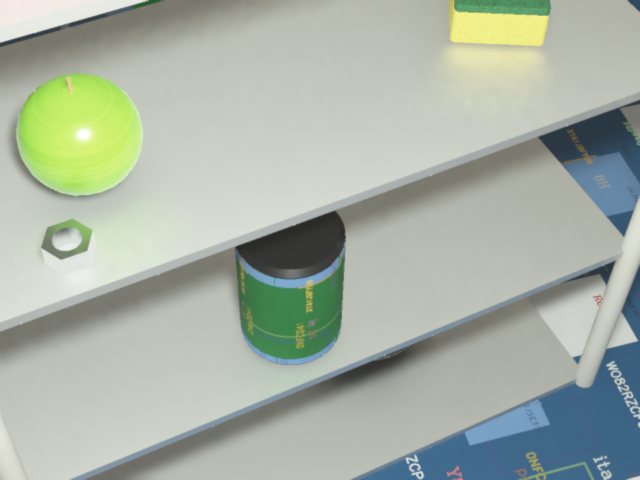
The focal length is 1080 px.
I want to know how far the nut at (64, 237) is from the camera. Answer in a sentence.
From the viewpoint of this photo, the nut at (64, 237) is 60.5 centimetres away.
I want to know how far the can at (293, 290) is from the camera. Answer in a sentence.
From where the picture was taken, the can at (293, 290) is about 70.7 centimetres away.
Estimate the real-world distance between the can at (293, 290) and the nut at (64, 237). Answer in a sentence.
The distance separating the can at (293, 290) and the nut at (64, 237) is roughly 16.5 centimetres.
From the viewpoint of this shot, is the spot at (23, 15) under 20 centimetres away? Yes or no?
No.
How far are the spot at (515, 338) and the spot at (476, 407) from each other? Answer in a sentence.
Measured in 3D, the distance from the spot at (515, 338) to the spot at (476, 407) is 8.7 centimetres.
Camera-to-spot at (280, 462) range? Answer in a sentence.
The scene depth at the spot at (280, 462) is 93.6 centimetres.
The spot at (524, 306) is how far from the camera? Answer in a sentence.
In camera coordinates, the spot at (524, 306) has a depth of 104.6 centimetres.
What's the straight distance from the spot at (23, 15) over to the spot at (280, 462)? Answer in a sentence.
distance from the spot at (23, 15) to the spot at (280, 462) is roughly 57.1 centimetres
